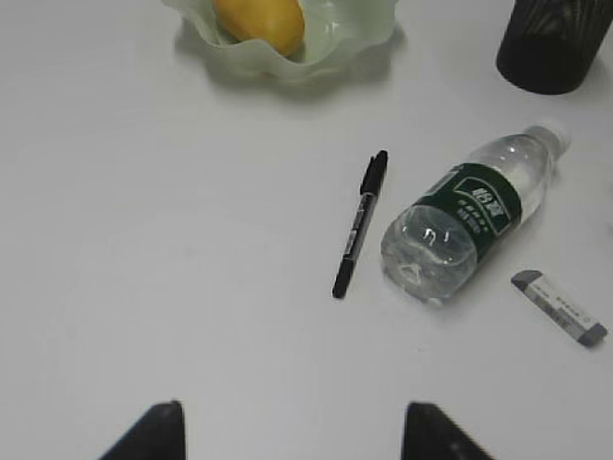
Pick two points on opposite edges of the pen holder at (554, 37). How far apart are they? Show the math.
Actual size ≈ 7.3 cm
Edge pixels: (510, 23), (596, 53)
Size in pixels = sqrt((596 - 510)^2 + (53 - 23)^2) = 91 px
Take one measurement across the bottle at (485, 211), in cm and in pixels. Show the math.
Actual size ≈ 5.4 cm
Edge pixels: (448, 174), (508, 234)
Size in pixels = sqrt((508 - 448)^2 + (234 - 174)^2) = 85 px
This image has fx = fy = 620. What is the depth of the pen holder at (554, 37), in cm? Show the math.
Depth = focal length * actual size / size in pixels = 620 * 7.3 / 91 = 49.7 cm
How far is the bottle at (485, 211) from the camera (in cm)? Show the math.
Depth = focal length * actual size / size in pixels = 620 * 5.4 / 85 = 39.4 cm
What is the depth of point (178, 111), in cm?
51.8
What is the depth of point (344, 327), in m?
0.40
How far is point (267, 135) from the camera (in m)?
0.50
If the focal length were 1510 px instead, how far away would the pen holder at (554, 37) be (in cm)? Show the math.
Depth = focal length * actual size / size in pixels = 1510 * 7.3 / 91 = 121.1 cm
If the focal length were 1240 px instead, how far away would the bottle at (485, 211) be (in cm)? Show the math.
Depth = focal length * actual size / size in pixels = 1240 * 5.4 / 85 = 78.8 cm
